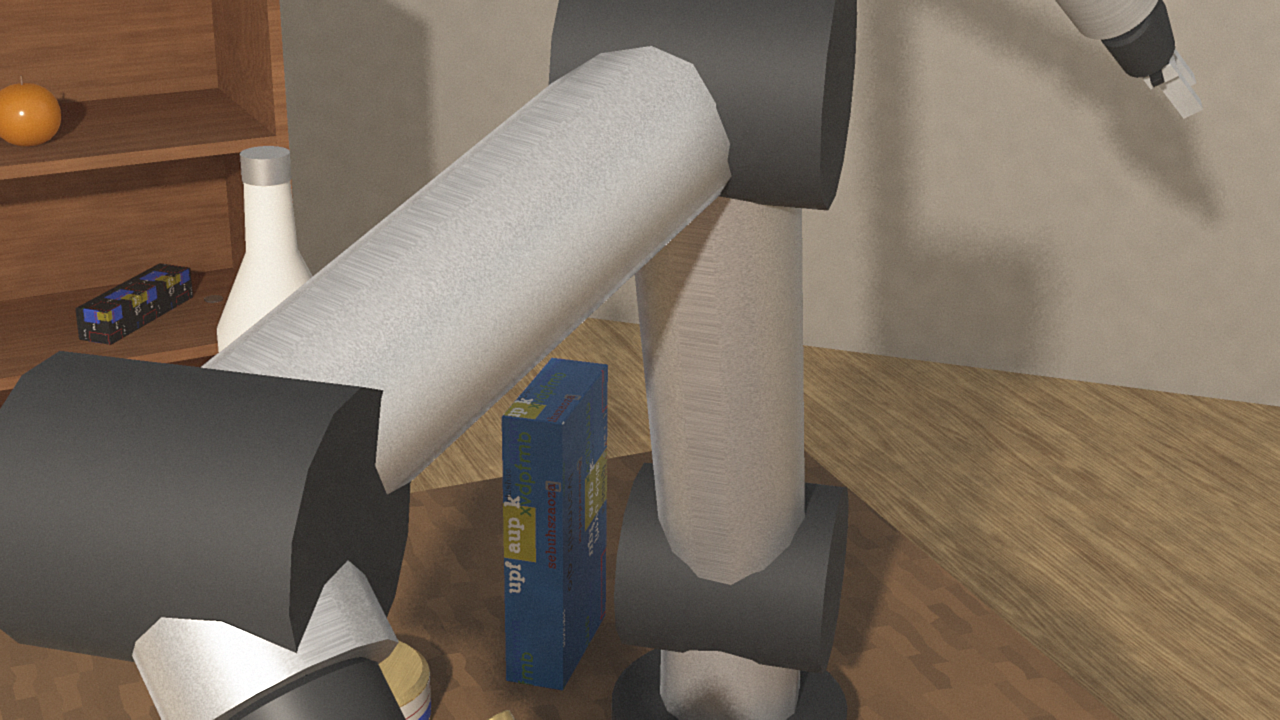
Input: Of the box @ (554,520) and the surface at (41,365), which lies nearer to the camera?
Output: The surface at (41,365) is closer to the camera.
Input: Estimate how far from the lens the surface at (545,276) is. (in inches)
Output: Looks like 24.6 inches.
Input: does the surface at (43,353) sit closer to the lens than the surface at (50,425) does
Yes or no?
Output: No
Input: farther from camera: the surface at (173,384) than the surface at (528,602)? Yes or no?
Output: No
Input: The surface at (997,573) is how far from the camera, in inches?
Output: Somewhere near 101.2 inches.
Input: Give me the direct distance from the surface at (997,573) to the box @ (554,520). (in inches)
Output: 66.8 inches or so.
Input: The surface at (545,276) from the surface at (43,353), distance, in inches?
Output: That's roughly 60.2 inches.
